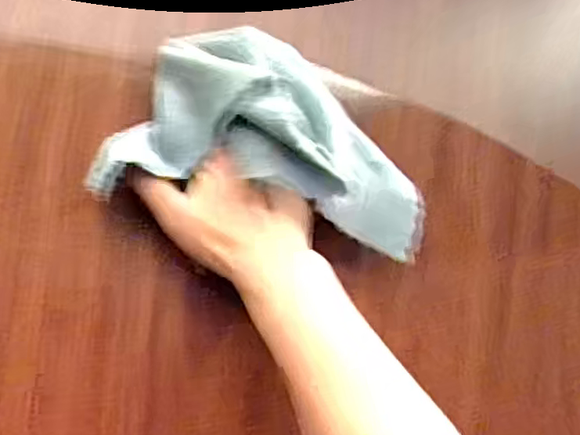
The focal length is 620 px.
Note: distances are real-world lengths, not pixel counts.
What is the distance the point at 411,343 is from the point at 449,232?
4.21 inches

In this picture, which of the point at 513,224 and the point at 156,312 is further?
the point at 513,224

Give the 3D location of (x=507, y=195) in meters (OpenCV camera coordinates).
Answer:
(0.195, -0.019, 0.550)

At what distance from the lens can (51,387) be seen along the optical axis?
15.69 inches

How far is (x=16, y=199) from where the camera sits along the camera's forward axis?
0.404 metres

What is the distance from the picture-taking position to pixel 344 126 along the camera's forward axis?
471 mm

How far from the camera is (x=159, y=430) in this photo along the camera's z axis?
419 millimetres

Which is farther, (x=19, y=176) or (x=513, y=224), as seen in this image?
(x=513, y=224)

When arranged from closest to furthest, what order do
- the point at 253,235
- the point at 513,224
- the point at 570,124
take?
1. the point at 253,235
2. the point at 513,224
3. the point at 570,124

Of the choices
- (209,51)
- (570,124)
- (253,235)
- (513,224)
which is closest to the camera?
(253,235)

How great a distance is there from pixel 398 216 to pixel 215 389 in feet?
0.600

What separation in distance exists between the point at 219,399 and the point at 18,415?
0.429ft

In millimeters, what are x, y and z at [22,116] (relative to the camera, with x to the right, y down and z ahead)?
(-178, -67, 414)

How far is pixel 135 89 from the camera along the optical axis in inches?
17.39

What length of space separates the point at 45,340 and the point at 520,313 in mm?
402

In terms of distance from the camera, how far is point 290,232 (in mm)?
411

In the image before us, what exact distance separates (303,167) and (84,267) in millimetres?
162

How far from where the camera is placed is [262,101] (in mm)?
399

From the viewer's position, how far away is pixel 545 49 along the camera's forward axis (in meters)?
0.610

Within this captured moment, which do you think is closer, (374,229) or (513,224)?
(374,229)

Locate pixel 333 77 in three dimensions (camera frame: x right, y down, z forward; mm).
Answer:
(36, -117, 516)

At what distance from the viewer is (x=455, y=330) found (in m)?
0.522

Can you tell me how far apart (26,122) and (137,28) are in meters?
0.106
